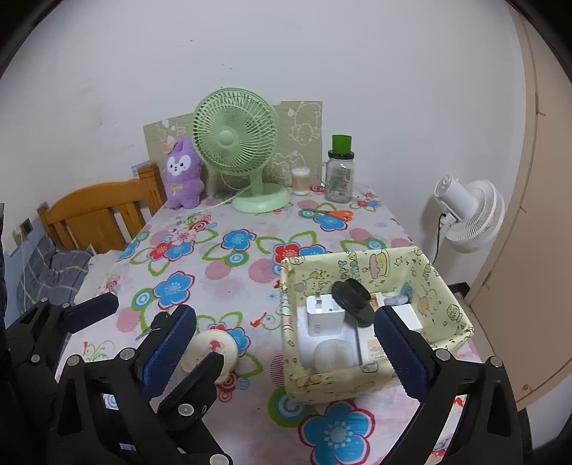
Input: Say the depth of the light green desk fan at (236, 143). (in inches) Number only.
Output: 16.8
Input: Given the green cap at (341, 143) and the open square basket at (358, 388), return the one farther from the camera.
Output: green cap
Input: farther from camera: the purple plush rabbit at (182, 175) than the black round disc-shaped cap at (352, 299)? Reply YES or NO.
Output: YES.
Input: What's the camera's distance to the spot at (358, 214)? (in inches) Number only.
Output: 21.3
